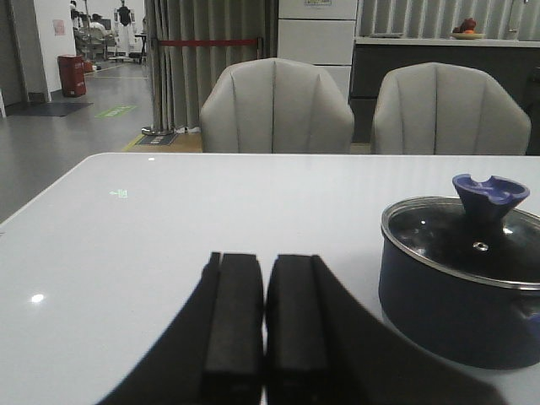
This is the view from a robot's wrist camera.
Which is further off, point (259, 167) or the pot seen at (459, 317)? point (259, 167)
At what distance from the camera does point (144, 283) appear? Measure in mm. 450 mm
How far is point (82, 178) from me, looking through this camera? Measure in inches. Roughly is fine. 29 in
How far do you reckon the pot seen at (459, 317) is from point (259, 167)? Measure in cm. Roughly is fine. 55 cm
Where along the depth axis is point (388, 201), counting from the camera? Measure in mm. 683 mm
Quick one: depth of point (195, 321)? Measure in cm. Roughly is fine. 8 cm
